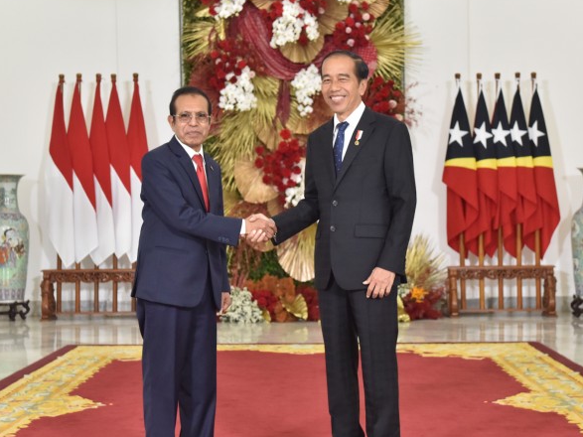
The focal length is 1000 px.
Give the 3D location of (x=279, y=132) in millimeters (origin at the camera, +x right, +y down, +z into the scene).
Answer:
(-120, -862, 10014)

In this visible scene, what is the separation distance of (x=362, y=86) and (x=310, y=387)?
2.63m

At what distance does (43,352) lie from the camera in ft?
25.1

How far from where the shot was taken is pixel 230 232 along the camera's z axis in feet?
12.4

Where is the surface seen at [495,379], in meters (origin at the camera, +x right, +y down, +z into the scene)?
(1.26, 1.00, 6.14)

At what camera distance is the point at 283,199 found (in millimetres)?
9942

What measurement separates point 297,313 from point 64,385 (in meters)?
3.96

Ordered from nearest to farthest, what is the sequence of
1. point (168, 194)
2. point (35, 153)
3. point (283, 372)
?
1. point (168, 194)
2. point (283, 372)
3. point (35, 153)

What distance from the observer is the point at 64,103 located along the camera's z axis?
10.6m

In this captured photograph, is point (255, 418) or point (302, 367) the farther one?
point (302, 367)

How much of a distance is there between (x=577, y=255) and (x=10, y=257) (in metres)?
5.54

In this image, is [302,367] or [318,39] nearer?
[302,367]

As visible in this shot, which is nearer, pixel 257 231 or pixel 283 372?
pixel 257 231

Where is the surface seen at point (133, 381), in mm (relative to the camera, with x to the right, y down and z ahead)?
(-990, 1024, 6232)

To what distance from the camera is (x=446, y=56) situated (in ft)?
34.2

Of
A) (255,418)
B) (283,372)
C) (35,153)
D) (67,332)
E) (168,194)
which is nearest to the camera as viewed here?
(168,194)

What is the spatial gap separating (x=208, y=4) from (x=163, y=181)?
21.8 feet

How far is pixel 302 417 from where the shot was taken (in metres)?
5.06

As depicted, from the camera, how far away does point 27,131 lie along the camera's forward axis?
1057cm

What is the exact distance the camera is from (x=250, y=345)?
26.2 feet

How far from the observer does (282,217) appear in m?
4.07

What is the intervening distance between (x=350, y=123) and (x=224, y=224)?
618mm

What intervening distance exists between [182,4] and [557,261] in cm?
474
